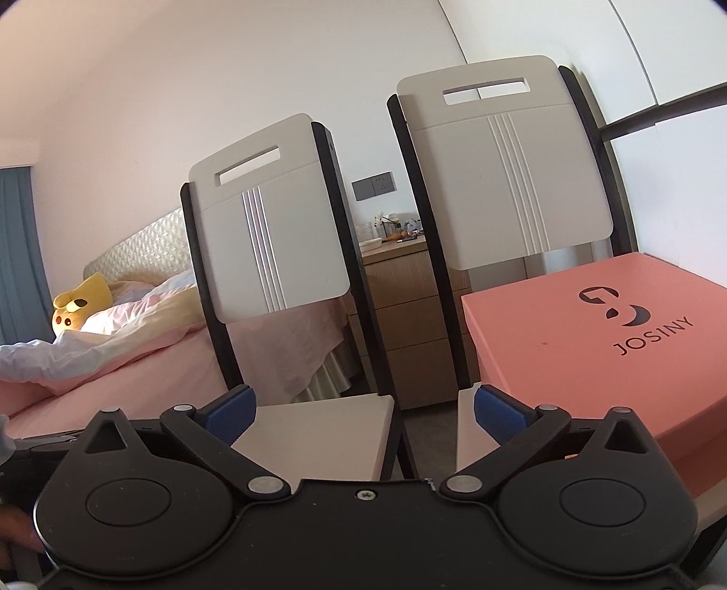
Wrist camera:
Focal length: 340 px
[request] Is the gap between the camera and the spot at pixel (313, 55) smaller than 2.7m?
[reply] Yep
[request] Camera distance of the spot at pixel (189, 87)? Roughly is fine.
[reply] 1.3m
[request] Camera distance of the spot at pixel (317, 224)? Roughly is fine.
[reply] 0.5m
[request] How far away from the viewer does the spot at pixel (136, 115) sit? Roughly is fine.
[reply] 1.4m
[request] Tell me the distance from the viewpoint to the spot at pixel (270, 95). Roughly is fine.
[reply] 1.3m
[request] Find out if the spot at pixel (125, 109) is farther than 0.7m from the camera
[reply] Yep
